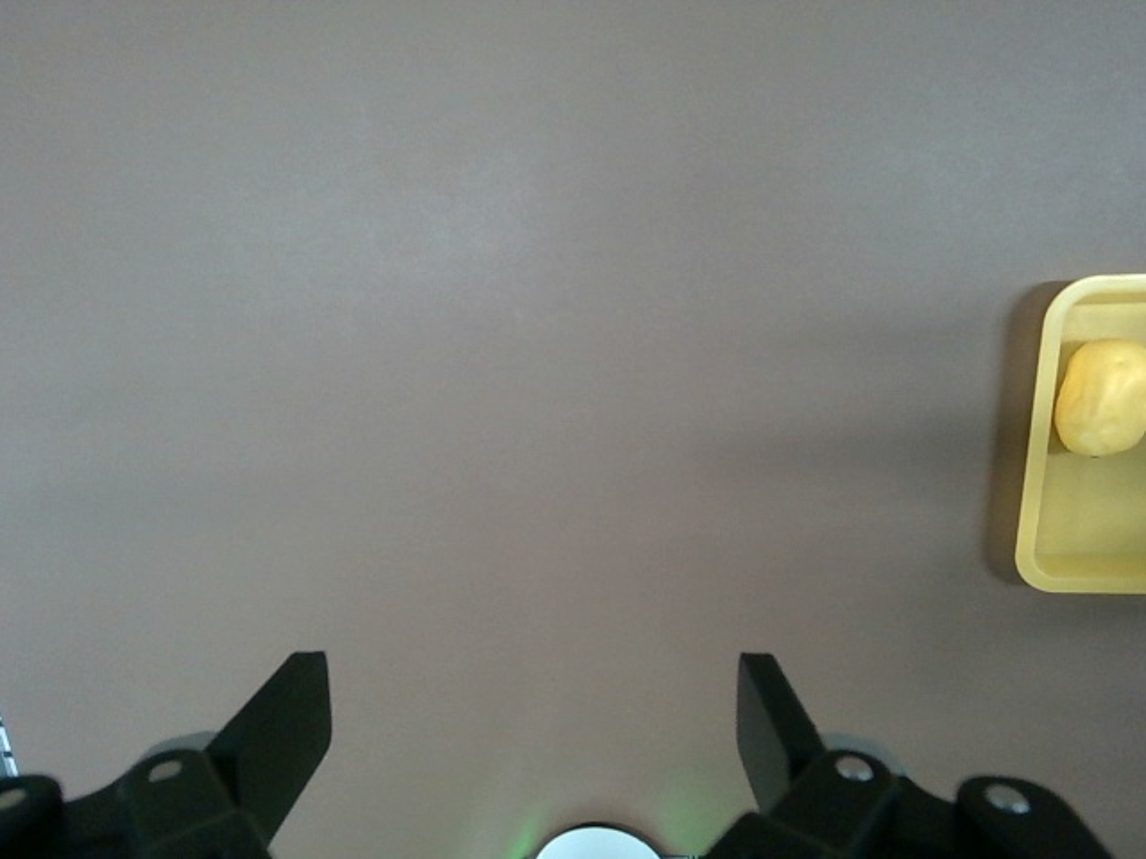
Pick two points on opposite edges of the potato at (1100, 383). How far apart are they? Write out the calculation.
True span ≈ 9.0 cm
Edges: (1100, 340), (1100, 455)
Apparent span = 455 − 340 = 115 px
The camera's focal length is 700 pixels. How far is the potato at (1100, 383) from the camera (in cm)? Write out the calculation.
Depth = focal length × true span ÷ apparent span = 700 × 9.0 ÷ 115 = 54.8 cm
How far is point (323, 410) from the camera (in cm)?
64.1
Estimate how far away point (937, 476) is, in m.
0.597
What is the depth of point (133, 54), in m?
0.583
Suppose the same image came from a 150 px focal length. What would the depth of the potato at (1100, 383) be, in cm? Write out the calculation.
Depth = focal length × true span ÷ apparent span = 150 × 9.0 ÷ 115 = 11.7 cm
